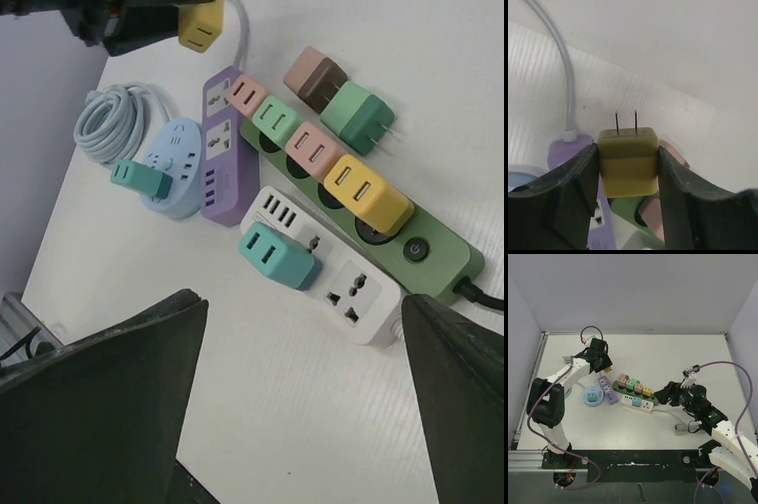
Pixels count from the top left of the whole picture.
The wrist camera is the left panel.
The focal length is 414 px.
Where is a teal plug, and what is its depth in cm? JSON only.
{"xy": [277, 257], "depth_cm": 26.2}
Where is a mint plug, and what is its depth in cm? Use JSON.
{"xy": [361, 114], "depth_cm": 31.0}
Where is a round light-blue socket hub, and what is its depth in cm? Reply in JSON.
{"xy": [170, 167], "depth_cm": 43.8}
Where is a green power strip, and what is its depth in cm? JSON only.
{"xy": [438, 246], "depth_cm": 25.2}
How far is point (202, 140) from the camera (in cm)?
41.3
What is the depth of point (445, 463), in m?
0.106
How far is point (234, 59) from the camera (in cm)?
46.3
